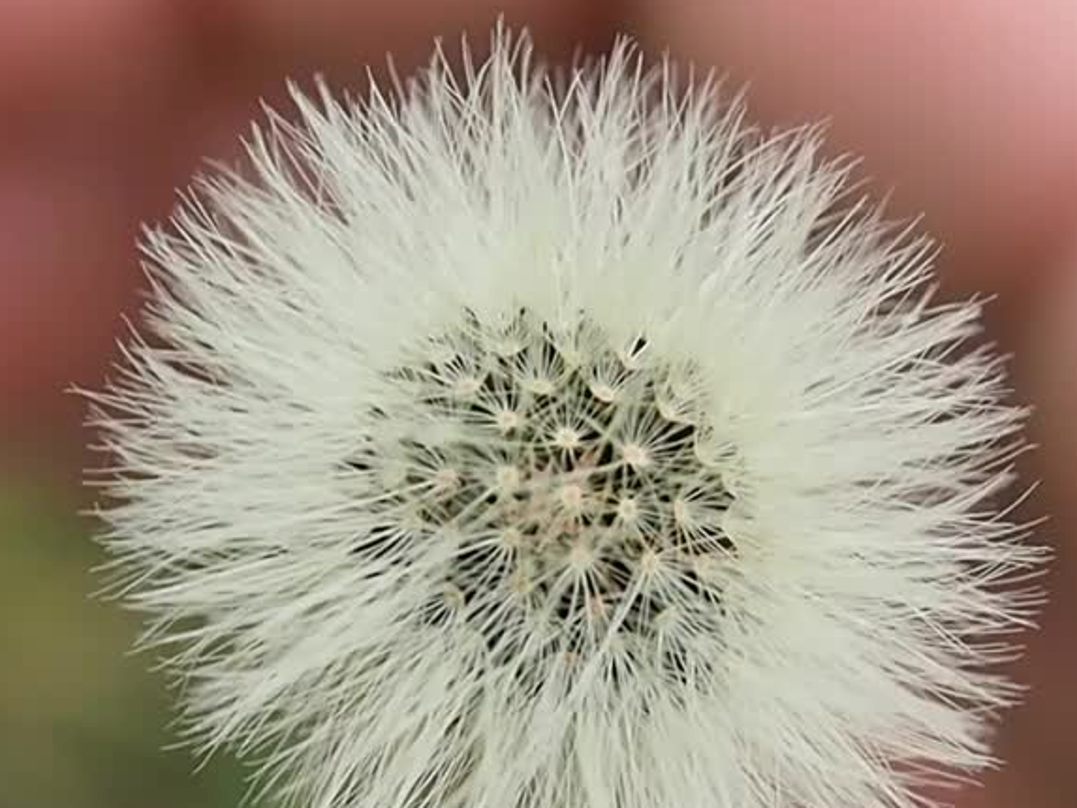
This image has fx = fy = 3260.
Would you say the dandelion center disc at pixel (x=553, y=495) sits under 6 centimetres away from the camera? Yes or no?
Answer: No
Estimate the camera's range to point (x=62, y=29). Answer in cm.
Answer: Close to 14.4 centimetres.
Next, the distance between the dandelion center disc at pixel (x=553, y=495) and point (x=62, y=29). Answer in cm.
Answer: I'd say 5.2 centimetres.
